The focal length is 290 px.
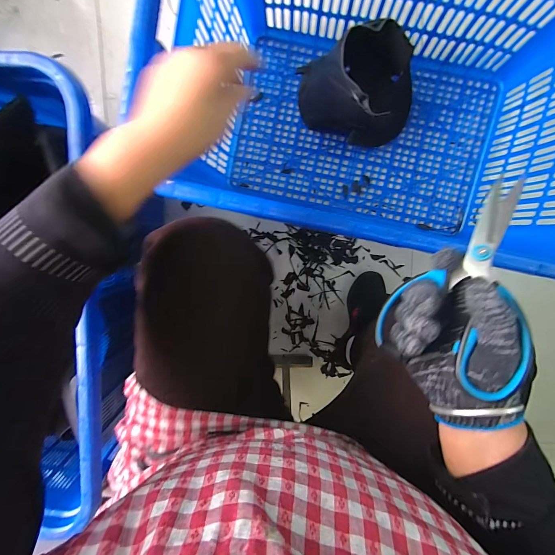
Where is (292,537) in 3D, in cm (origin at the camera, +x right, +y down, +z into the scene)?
(0.9, 15.1, 17.2)

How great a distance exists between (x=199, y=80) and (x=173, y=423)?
13.73 inches

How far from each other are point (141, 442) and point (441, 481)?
32.3 centimetres

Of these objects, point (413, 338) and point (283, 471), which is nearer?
point (283, 471)

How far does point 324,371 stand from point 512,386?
0.625 metres

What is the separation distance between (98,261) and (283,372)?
63.6cm

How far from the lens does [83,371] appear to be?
439 mm

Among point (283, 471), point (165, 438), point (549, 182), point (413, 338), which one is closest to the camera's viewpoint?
point (283, 471)

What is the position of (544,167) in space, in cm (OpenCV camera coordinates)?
(51.4, -21.3, 55.1)

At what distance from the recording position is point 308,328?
80.7 centimetres

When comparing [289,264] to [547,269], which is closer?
[547,269]

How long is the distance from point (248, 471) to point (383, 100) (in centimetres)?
72.1

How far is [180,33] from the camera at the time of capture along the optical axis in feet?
1.454

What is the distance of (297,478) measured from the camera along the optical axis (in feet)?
0.672

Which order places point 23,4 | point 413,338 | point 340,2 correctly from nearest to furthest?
1. point 413,338
2. point 340,2
3. point 23,4

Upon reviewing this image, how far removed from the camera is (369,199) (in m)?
0.748

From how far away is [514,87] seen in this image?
65.5 centimetres

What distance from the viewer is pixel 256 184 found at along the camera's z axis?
75.8 centimetres

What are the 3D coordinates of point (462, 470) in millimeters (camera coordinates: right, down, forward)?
(166, 173, 264)

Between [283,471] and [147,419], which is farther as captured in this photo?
[147,419]

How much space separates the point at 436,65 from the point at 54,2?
3.262ft

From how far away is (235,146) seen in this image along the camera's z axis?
73.4cm

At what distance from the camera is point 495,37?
60.1 cm
